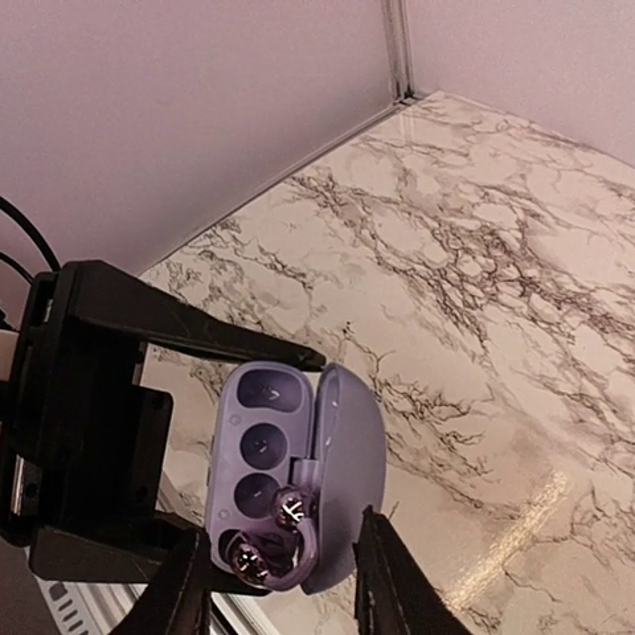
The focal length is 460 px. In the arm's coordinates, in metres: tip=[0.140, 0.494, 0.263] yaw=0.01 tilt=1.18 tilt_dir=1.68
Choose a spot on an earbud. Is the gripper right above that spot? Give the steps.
Earbud: at (261, 561)
Where the gripper would land: (290, 557)
Gap right in the picture ≈ -0.009 m
Gap up in the picture ≈ 0.001 m
Picture right, in the arm's axes = (cos(yaw), sin(yaw)) = (cos(0.01), sin(0.01)) = (1.000, 0.010)
Picture up, in the arm's axes = (-sin(yaw), cos(yaw)) = (-0.010, 1.000)
Move = gap right · picture right + gap up · picture up = -0.009 · (1.000, 0.010) + 0.001 · (-0.010, 1.000) = (-0.009, 0.001) m
Goal = tip + move = (0.140, 0.494) + (-0.009, 0.001) = (0.131, 0.495) m
Distance to move = √((-0.009)² + 0.001²) = 0.009 m
Lined up (within 0.02 m)? 0.009 < 0.02, so yes
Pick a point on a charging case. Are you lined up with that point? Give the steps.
Charging case: at (285, 435)
Where the gripper would land: (290, 557)
Gap right in the picture ≈ 0.000 m
Gap up in the picture ≈ 0.034 m
Picture right, in the arm's axes = (cos(yaw), sin(yaw)) = (cos(0.01), sin(0.01)) = (1.000, 0.010)
Picture up, in the arm's axes = (-sin(yaw), cos(yaw)) = (-0.010, 1.000)
Move = gap right · picture right + gap up · picture up = 0.000 · (1.000, 0.010) + 0.034 · (-0.010, 1.000) = (0.000, 0.034) m
Goal = tip + move = (0.140, 0.494) + (0.000, 0.034) = (0.140, 0.528) m
Distance to move = √(0.000² + 0.034²) = 0.034 m
Lined up (within 0.02 m)? 0.034 ≥ 0.02, so no
